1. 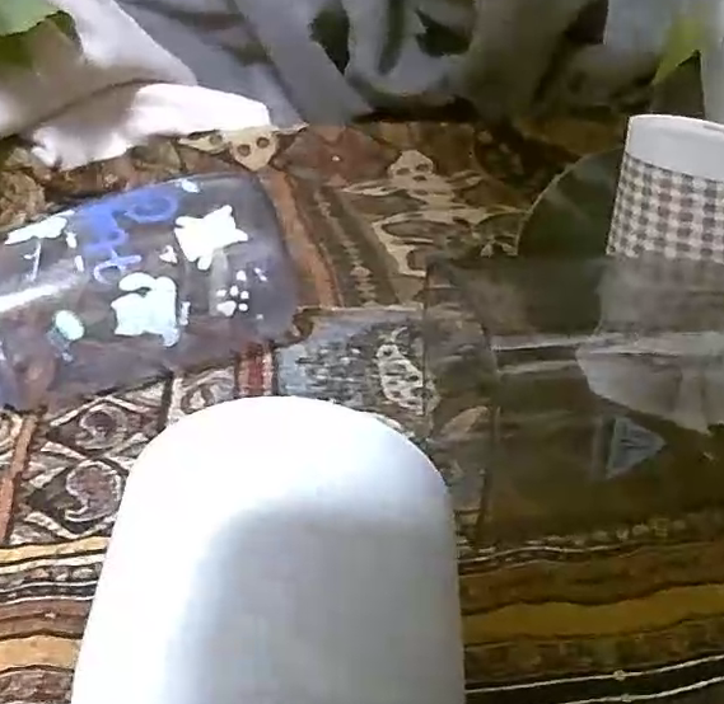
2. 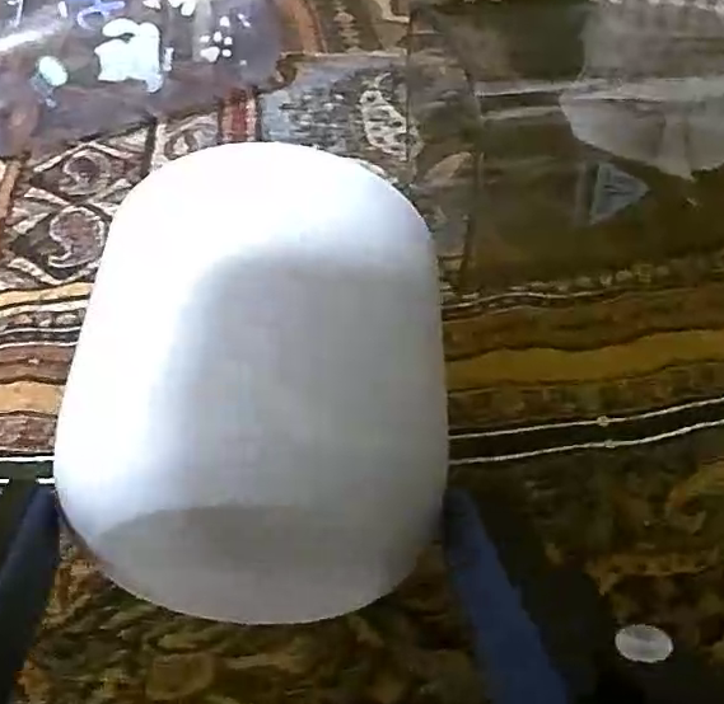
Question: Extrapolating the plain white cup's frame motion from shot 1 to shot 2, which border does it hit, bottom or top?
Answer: top

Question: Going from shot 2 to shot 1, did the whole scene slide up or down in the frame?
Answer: down

